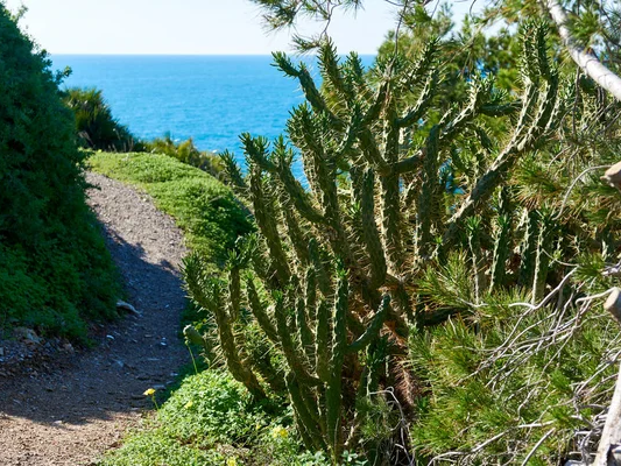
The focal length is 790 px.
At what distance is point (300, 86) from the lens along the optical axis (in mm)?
5472

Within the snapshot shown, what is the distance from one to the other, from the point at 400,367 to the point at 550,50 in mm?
3091

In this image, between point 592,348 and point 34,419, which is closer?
point 592,348

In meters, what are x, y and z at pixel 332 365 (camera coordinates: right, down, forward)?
(0.13, 0.79, 4.75)

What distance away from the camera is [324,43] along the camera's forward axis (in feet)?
14.5

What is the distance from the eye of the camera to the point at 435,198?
5.69 meters

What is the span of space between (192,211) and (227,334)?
7.92 meters

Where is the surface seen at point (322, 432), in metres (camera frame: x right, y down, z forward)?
(0.08, 1.29, 5.15)

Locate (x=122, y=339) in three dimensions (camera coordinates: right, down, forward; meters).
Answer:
(-2.01, 1.14, 8.46)

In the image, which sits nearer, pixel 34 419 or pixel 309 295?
pixel 309 295

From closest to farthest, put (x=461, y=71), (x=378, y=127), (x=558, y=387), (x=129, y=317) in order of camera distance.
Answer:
(x=558, y=387) → (x=461, y=71) → (x=378, y=127) → (x=129, y=317)

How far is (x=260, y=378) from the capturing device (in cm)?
638

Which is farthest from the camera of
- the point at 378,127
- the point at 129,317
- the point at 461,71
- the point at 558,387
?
the point at 129,317

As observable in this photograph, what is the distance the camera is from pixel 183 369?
7598 millimetres

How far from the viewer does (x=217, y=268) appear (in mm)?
11354

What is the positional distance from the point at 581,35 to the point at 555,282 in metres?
2.99

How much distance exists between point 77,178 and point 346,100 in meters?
4.69

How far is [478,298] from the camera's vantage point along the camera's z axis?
149 inches

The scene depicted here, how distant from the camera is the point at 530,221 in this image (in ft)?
16.4

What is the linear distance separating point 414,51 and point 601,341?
2394mm

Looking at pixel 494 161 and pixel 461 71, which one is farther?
pixel 494 161

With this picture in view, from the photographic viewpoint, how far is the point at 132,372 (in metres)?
7.58

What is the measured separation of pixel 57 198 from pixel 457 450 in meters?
6.48
